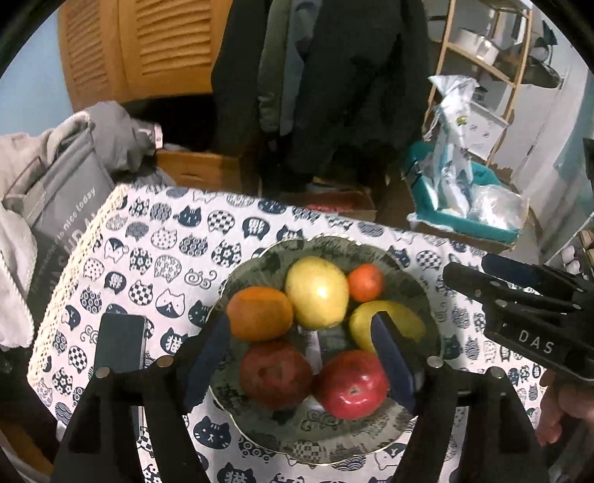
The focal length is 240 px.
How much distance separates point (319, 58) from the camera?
0.315 metres

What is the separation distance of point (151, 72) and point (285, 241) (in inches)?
24.73

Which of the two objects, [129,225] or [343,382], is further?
[129,225]

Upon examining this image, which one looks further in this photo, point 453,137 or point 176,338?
point 453,137

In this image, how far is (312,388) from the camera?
0.644ft

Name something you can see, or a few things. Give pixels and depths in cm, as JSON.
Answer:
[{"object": "small mandarin", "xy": [365, 281], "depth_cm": 24.7}, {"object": "yellow apple", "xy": [317, 292], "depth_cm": 23.1}, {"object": "lemon-yellow fruit", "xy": [362, 322], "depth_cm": 22.4}]

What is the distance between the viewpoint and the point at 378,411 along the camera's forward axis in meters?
0.202

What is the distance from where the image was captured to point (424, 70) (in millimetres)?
350

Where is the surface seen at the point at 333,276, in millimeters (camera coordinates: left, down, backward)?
(-38, 36, -242)

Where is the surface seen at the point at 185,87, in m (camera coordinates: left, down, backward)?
(0.295, -0.412, -0.481)

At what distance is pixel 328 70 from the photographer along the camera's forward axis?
12.74 inches

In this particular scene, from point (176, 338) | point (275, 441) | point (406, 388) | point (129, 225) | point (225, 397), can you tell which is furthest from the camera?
point (129, 225)

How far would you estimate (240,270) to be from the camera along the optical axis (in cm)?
25.7

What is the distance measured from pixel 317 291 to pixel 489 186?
53.3 cm

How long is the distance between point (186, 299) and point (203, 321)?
3.8 centimetres

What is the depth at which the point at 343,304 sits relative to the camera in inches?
9.34

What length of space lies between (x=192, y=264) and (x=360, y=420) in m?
0.285

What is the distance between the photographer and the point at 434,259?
30.8cm
